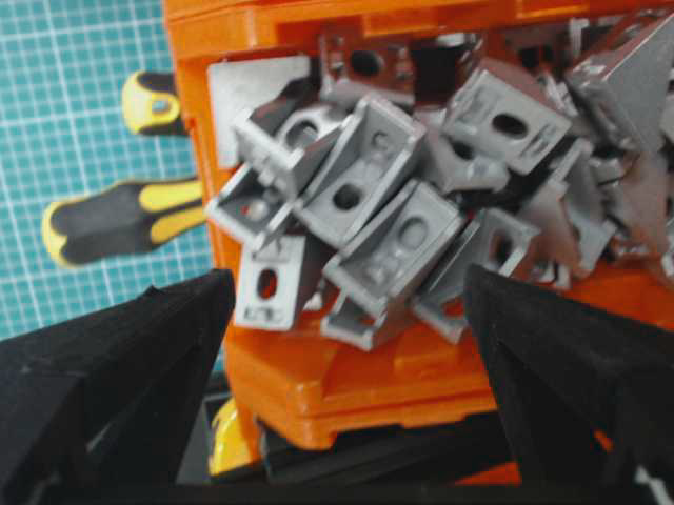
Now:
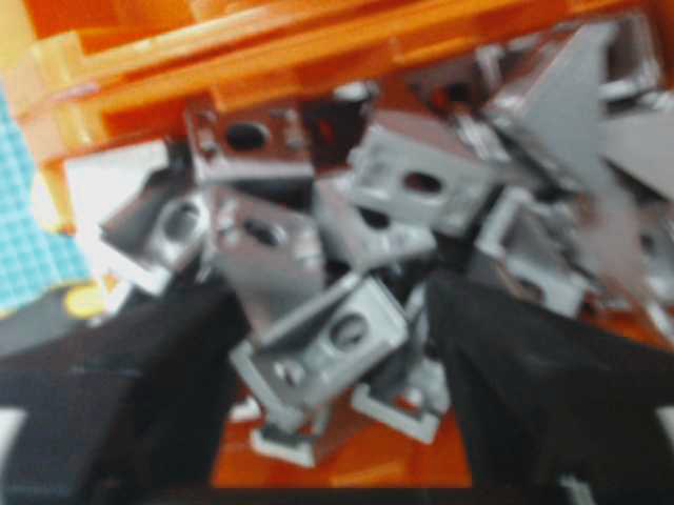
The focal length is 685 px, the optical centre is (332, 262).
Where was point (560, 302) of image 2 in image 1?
[591, 244]
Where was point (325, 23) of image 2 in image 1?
out of view
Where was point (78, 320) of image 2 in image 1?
[149, 213]
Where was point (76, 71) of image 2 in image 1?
out of view
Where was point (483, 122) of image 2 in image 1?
[562, 82]
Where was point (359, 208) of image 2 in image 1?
[450, 140]
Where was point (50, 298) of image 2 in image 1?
[123, 187]
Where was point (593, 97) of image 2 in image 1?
[664, 75]
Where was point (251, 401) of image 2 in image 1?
[316, 296]
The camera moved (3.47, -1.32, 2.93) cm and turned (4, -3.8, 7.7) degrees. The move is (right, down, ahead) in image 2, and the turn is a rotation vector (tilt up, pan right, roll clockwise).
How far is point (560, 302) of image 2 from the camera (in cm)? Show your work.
In image 1: (591, 244)
Lens distortion: small
Corrected for the turn = (591, 244) rotated by (-4, 3.8, -7.7) degrees = (642, 253)
Disparity in x = 642 - 560 = 82 px
Pixels from centre = 642 - 332 = 310 px
Depth = (focal length * move right - pixels from centre * move ahead) / disparity = (685 * 3.47 - 310 * 2.93) / 82 = (2376.95 - 908.3) / 82 = 1468.65 / 82 = 17.9 cm
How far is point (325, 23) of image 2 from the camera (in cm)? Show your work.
In image 1: out of view, so can't triangulate
Depth by eye ~ 12.8 cm
